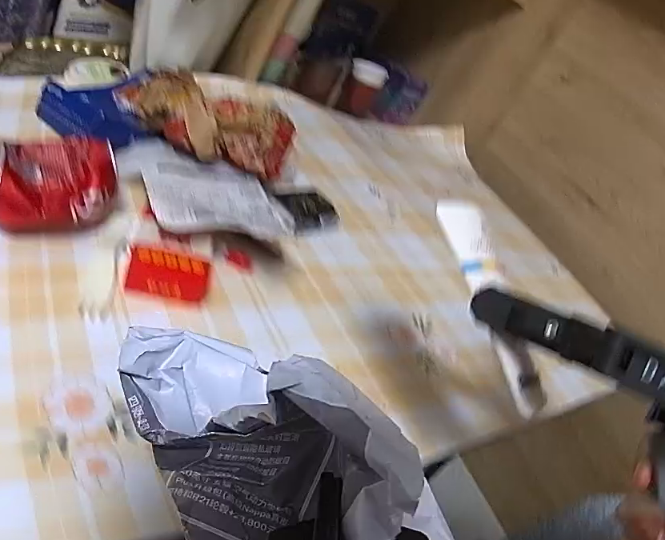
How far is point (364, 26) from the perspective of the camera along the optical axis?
3.287ft

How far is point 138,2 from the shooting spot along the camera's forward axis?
0.602m

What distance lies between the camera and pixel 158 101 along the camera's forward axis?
0.410 meters

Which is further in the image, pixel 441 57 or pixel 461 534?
pixel 441 57

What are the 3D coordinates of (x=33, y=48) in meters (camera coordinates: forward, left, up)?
(0.644, 0.482, 0.389)

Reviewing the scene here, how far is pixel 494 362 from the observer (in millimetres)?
437

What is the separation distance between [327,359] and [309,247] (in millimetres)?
134

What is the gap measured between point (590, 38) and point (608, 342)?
0.891m

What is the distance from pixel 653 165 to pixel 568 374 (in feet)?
1.546

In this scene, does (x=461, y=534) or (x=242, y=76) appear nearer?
(x=242, y=76)

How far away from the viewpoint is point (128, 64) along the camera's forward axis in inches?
27.74

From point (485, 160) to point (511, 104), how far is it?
0.446 feet

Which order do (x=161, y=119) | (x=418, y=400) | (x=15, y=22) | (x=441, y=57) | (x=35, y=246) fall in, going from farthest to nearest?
(x=441, y=57), (x=15, y=22), (x=161, y=119), (x=418, y=400), (x=35, y=246)

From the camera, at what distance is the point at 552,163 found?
2.854ft

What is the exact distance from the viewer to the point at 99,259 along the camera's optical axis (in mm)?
319

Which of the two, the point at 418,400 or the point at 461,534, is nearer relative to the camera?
the point at 418,400

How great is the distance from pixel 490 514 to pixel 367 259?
29.64 inches

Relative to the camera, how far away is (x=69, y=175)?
322mm

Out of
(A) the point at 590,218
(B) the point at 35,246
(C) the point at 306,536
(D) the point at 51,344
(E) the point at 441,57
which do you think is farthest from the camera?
(E) the point at 441,57

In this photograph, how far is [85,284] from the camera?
0.972 feet

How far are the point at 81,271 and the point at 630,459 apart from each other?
0.874m

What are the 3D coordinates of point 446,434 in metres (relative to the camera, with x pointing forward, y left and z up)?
(0.334, -0.082, -0.117)

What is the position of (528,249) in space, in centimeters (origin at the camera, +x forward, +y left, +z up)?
(73.9, -30.8, 4.1)
